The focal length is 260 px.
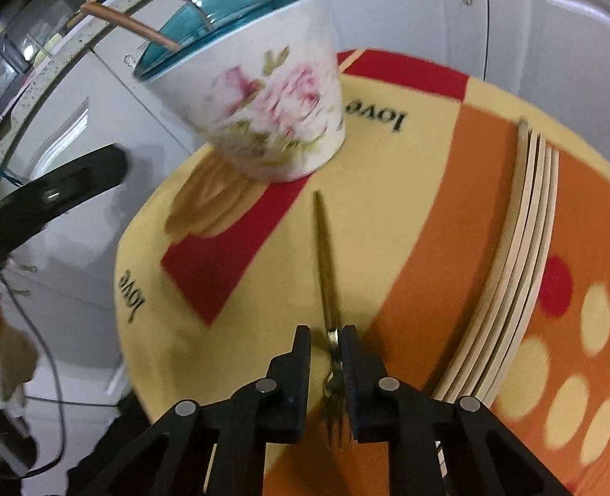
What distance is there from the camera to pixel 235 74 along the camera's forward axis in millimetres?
96

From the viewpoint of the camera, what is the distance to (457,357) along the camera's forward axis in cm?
9.8

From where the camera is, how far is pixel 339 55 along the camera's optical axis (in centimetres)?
25.3

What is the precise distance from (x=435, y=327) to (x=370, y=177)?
0.323 feet

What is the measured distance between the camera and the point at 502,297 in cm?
10.0

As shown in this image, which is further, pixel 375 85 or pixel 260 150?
pixel 375 85

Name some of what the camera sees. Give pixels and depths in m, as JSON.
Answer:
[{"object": "fork", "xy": [326, 272], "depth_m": 0.142}, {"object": "cloth", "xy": [403, 187], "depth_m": 0.149}]

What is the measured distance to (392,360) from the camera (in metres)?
0.111

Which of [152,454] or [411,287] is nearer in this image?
[152,454]

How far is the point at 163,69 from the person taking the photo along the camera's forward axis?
0.283ft

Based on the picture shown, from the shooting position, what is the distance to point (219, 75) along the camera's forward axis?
0.309 feet

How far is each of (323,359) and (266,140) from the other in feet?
0.400

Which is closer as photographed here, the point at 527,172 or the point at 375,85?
the point at 527,172

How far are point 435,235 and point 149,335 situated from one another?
207 millimetres

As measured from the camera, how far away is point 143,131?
0.428 metres

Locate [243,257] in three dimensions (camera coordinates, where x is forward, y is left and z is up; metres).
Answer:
(0.166, 0.040, -0.006)

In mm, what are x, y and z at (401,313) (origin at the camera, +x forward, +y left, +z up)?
(119, -47, -32)

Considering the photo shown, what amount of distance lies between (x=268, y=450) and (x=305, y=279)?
0.099m
